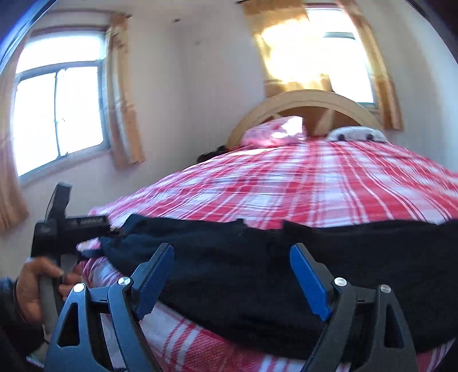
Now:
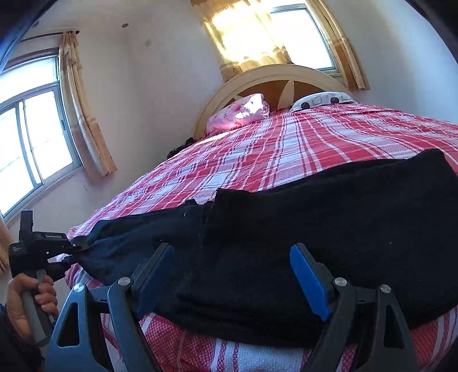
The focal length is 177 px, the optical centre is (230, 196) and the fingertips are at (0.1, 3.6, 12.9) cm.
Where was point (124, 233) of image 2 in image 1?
[162, 236]
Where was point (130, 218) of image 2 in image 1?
[171, 221]
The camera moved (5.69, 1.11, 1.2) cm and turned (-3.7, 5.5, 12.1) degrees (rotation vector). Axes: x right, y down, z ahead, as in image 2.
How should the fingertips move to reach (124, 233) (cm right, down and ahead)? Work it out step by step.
In image 1: (162, 236)
Lens distortion: too large to triangulate
Depth ≈ 25.2 cm
Right of the camera ≈ -17.9 cm
Down from the camera ≈ 6.2 cm
From the fingertips = (right, down, depth) - fingertips = (-17.9, 6.2, 25.2) - (0.1, 3.6, 12.9) = (-18.0, 2.6, 12.3) cm
Would the fingertips close on that exact spot? no
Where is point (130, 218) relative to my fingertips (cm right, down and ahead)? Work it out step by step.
In image 1: (171, 221)
Lens distortion: too large to triangulate
Depth ≈ 29.1 cm
Right of the camera ≈ -18.7 cm
Down from the camera ≈ 4.1 cm
From the fingertips = (right, down, depth) - fingertips = (-18.7, 4.1, 29.1) - (0.1, 3.6, 12.9) = (-18.8, 0.5, 16.2) cm
Would the fingertips close on that exact spot? no
